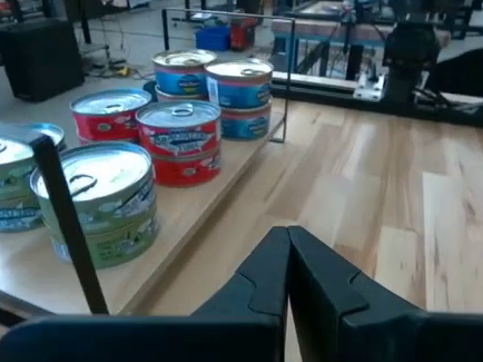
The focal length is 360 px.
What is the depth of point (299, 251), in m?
0.09
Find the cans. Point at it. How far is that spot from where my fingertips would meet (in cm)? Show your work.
Where the fingertips would meet: pixel (290, 244), depth: about 11.0 cm
Cans: pixel (177, 135), depth: about 33.6 cm
Ahead = object depth - fingertip depth = 33.6 - 11.0 = 22.6 cm
Right of the fingertips: about -8.4 cm
Down from the fingertips: about -6.2 cm
Straight-line distance = sqrt(ahead^2 + right^2 + down^2) = sqrt(22.6^2 + (-8.4)^2 + (-6.2)^2) = 24.9 cm
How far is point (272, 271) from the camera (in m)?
0.07
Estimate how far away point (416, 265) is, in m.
0.34
